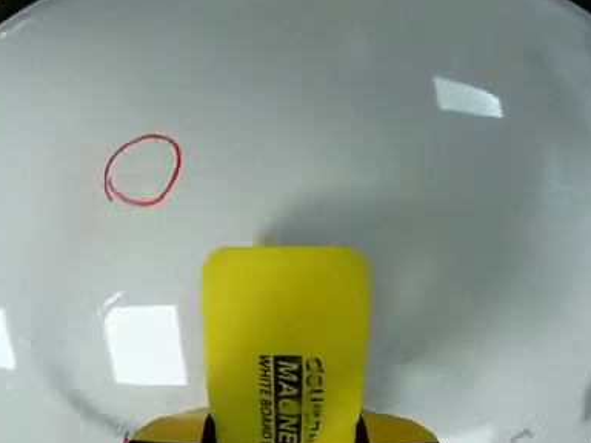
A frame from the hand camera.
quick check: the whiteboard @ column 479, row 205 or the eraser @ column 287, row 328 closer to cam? the eraser
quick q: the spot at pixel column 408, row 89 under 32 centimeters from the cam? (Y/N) Y
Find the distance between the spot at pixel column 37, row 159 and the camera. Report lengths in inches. roughly 5.5 inches
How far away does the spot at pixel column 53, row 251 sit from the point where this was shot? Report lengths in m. roughly 0.137 meters
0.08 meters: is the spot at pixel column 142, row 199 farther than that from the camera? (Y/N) Y
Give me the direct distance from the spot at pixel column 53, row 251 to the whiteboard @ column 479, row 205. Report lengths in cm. roughly 21.9 centimeters
